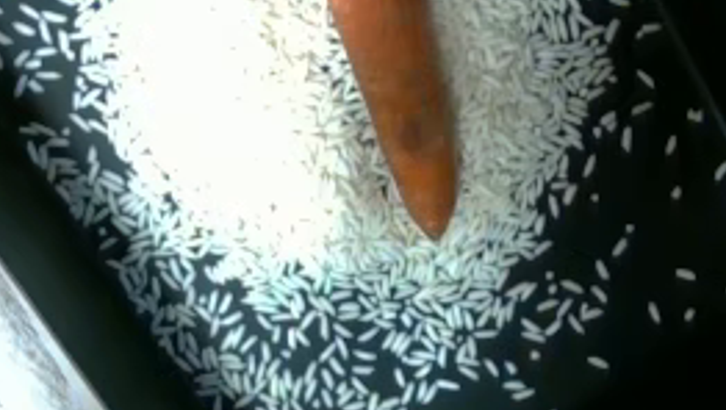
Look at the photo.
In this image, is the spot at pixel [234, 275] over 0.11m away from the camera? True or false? True.
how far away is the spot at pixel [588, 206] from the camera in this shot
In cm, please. 25.3cm, roughly.
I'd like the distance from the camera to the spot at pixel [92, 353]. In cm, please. Estimated at 23.1cm.
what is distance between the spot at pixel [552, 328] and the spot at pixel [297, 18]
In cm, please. Around 11.1cm, point to point.
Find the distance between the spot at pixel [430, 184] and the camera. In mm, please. Roughly 234mm.
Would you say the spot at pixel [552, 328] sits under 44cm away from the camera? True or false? True.
